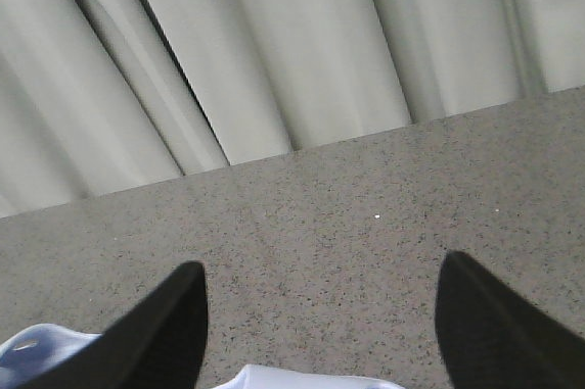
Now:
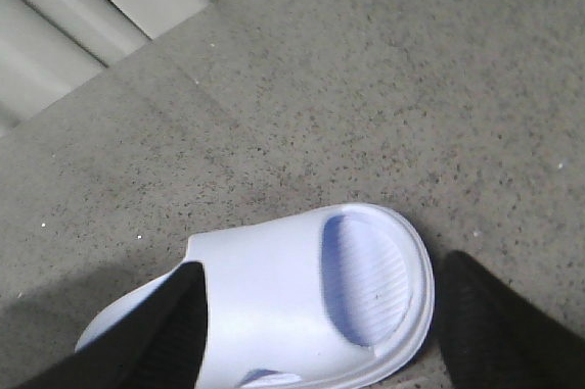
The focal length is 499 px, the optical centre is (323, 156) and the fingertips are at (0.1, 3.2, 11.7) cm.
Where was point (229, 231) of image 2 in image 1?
[281, 371]
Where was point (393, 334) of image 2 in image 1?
out of view
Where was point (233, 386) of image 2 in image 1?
out of view
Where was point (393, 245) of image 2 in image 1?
out of view
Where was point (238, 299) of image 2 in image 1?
out of view
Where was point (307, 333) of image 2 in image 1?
out of view
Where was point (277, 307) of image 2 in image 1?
out of view
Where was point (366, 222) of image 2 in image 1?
out of view
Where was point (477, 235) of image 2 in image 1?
out of view
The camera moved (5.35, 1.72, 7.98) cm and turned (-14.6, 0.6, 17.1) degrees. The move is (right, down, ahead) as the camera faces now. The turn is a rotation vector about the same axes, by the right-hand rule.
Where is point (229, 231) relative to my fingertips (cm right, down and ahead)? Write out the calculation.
Match in image 1: (281, 371)
Lens distortion: small
Corrected for the turn = (281, 371) rotated by (14.6, -0.6, -17.1) degrees = (321, 237)
Shift in x = 321 − 229 = 92 px
Pixels from centre = 321 − 323 = -2 px
Depth = (focal length × move right − pixels from centre × move ahead) / shift = (499 × 5.35 − (-2) × 7.98) / 92 = (2669.65 − (-15.96)) / 92 = 2685.61 / 92 = 29.2 cm
Right of the camera = (x − centre x) × depth / focal length = (229 − 323) × 29.2 / 499 = -5.5 cm
Down from the camera = (y − centre y) × depth / focal length = (231 − 156) × 29.2 / 499 = 4.4 cm
From the fingertips = (right, down, depth) − fingertips = (-5.5, 4.4, 29.2) − (0.1, 3.2, 11.7) = (-5.6, 1.2, 17.5) cm
Would closing now pinch that exact spot? no
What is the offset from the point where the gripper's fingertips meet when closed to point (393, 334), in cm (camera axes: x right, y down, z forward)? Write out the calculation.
Match in image 1: out of view, so can't triangulate
Depth ≈ 22.6 cm
Right of the camera = (x − centre x) × depth / focal length = (393 − 323) × 22.6 / 499 = 3.2 cm
Down from the camera = (y − centre y) × depth / focal length = (334 − 156) × 22.6 / 499 = 8.1 cm
From the fingertips = (right, down, depth) − fingertips = (3.2, 8.1, 22.6) − (0.1, 3.2, 11.7) = (3.1, 4.9, 10.9) cm
Would closing now pinch that exact spot? no
